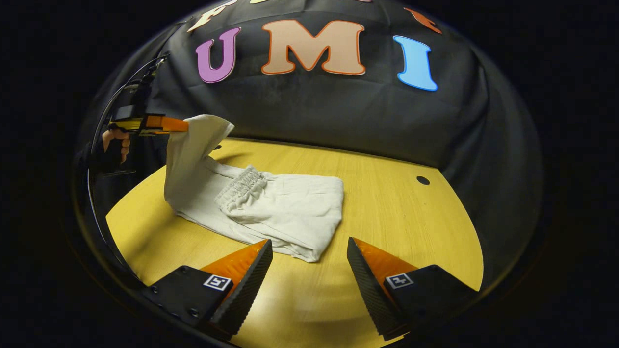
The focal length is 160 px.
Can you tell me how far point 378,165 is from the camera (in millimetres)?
525

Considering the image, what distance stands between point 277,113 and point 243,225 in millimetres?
479

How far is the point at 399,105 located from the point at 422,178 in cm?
30.2

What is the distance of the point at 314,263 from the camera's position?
219 millimetres

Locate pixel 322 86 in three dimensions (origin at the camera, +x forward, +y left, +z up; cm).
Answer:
(45.7, -4.3, 33.9)

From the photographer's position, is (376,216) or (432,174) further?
(432,174)

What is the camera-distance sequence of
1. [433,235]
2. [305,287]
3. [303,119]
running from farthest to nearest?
[303,119]
[433,235]
[305,287]

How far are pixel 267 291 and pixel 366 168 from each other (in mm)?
474

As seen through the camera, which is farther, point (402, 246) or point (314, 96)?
point (314, 96)

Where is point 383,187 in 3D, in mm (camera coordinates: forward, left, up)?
(411, -213, -43)

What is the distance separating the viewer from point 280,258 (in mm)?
227

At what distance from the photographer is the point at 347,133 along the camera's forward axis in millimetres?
556

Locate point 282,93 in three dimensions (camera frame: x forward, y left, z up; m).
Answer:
(0.498, 0.097, 0.335)

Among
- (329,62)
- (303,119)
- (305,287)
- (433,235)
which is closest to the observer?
(305,287)

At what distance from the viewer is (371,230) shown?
0.281 metres

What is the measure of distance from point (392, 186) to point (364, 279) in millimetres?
391

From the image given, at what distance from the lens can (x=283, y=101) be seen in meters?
0.521

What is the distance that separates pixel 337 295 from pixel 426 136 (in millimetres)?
626

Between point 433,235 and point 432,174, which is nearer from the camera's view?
point 433,235

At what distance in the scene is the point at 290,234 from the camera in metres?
0.234

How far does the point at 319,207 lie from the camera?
302mm

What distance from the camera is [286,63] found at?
1.361ft

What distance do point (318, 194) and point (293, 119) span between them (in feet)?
1.238
